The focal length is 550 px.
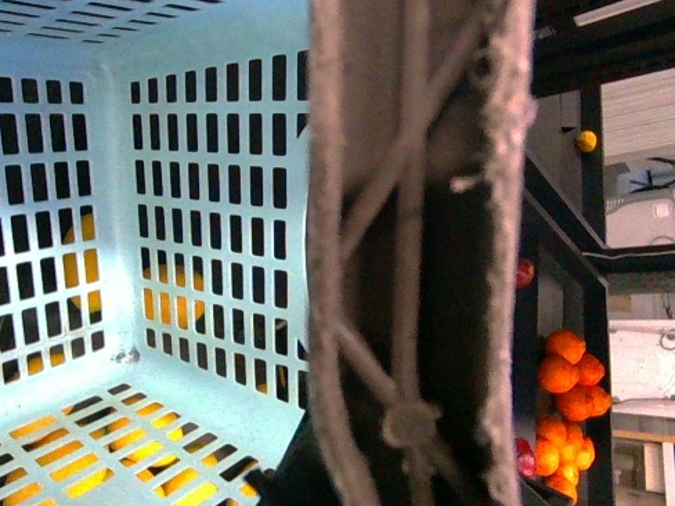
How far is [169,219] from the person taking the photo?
0.328m

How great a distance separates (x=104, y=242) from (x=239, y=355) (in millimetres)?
114

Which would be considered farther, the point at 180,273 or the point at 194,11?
the point at 180,273

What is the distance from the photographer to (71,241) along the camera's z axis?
1.059 feet

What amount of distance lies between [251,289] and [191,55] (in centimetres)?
12.7

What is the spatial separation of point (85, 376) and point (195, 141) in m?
0.164

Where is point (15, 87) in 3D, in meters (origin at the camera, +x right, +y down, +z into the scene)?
(-0.168, -0.086, 0.279)

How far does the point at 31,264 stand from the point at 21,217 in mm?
29

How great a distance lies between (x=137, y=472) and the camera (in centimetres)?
27.7

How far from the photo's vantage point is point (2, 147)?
0.280 metres

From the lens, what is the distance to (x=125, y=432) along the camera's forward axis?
306 millimetres

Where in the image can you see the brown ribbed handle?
(419, 183)

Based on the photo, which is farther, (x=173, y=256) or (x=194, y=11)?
(x=173, y=256)

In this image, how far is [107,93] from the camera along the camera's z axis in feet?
1.044

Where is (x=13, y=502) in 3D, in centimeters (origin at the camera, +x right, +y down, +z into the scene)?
(-15.3, 11.8, 25.3)

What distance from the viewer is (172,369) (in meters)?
0.348

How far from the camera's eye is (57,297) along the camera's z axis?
1.054 feet
